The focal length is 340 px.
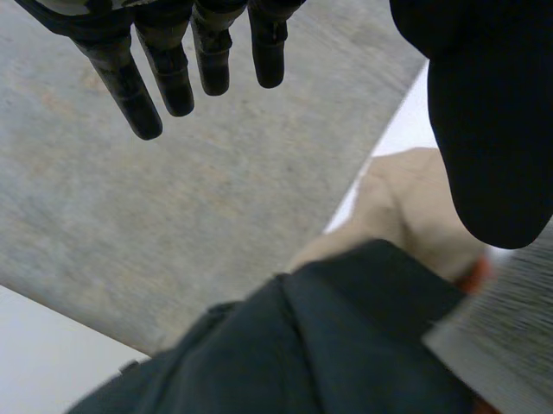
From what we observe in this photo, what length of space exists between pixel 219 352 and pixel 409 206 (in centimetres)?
20.3

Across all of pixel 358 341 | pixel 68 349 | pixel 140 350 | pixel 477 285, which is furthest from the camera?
pixel 140 350

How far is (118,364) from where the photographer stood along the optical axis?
0.467 m

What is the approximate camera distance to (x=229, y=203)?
520 millimetres

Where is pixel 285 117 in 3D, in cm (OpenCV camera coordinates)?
(1.2, -14.1, 51.9)

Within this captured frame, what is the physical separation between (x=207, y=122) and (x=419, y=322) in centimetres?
42.5

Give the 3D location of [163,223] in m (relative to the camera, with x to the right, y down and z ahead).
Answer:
(-0.171, 0.021, 0.510)

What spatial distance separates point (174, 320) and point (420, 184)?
0.416 meters

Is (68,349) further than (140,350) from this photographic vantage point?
No

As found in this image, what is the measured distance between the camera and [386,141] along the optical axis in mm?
511

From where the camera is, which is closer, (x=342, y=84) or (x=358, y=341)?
(x=358, y=341)

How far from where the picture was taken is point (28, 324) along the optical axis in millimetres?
449

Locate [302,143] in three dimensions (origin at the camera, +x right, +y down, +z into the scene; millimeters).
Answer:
(39, -103, 526)

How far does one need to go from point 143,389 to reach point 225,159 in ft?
1.151

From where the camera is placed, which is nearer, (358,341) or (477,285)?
(358,341)

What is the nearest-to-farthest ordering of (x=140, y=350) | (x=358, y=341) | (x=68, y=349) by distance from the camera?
1. (x=358, y=341)
2. (x=68, y=349)
3. (x=140, y=350)

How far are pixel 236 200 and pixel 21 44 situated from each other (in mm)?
361

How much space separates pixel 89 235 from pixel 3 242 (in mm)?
117

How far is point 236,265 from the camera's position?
532 millimetres

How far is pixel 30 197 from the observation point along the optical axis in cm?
48.0

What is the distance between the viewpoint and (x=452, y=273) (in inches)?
8.50

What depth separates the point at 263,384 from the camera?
0.146 m

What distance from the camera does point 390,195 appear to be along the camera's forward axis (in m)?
0.307
